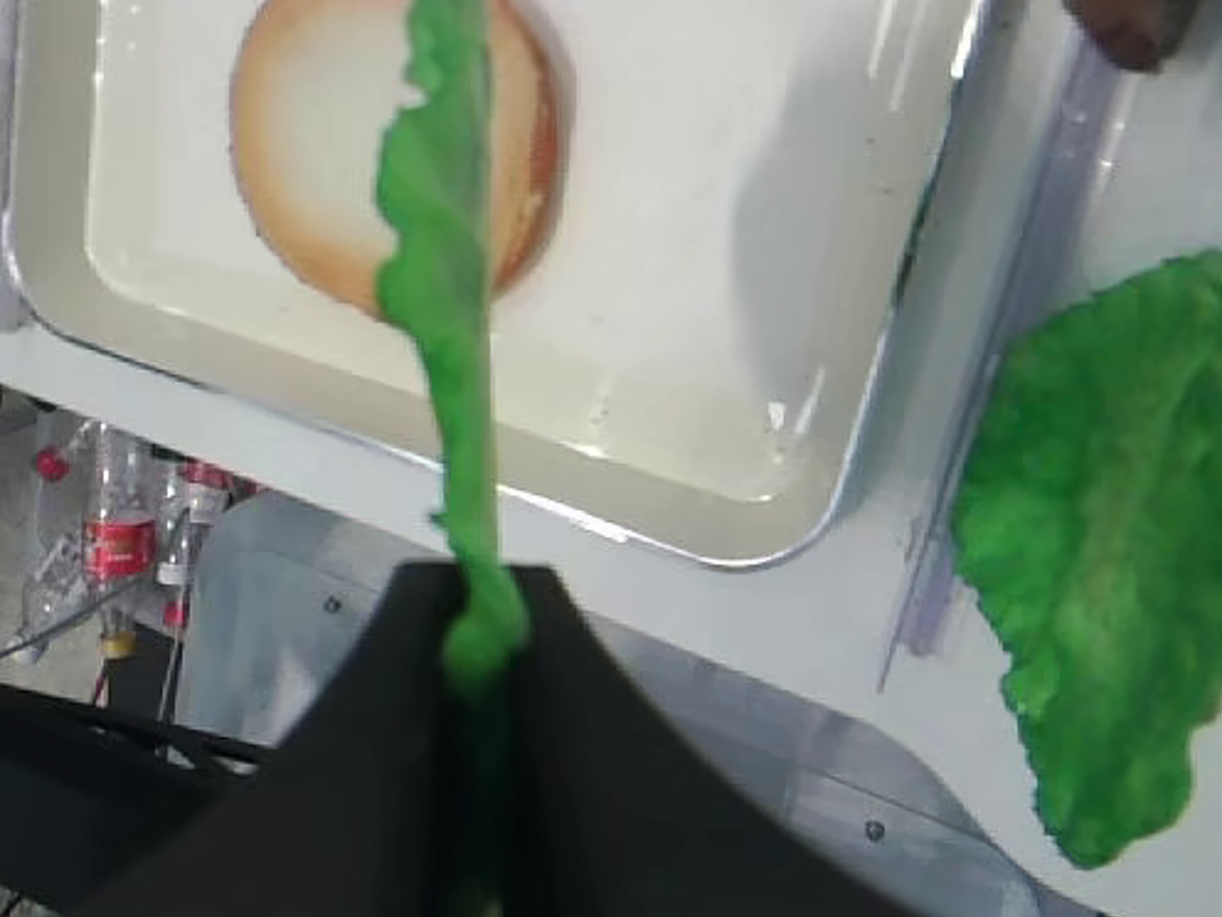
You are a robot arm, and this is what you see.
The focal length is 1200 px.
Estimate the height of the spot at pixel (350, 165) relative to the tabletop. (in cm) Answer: Its height is 1.7 centimetres.
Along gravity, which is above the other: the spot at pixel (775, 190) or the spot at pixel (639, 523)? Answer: The spot at pixel (639, 523) is higher.
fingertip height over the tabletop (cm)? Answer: I'd estimate 20.5 centimetres.
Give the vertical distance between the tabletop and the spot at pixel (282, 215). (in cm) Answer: Its height is 1.7 centimetres.
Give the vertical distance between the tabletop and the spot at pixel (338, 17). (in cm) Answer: It's 1.6 centimetres up.
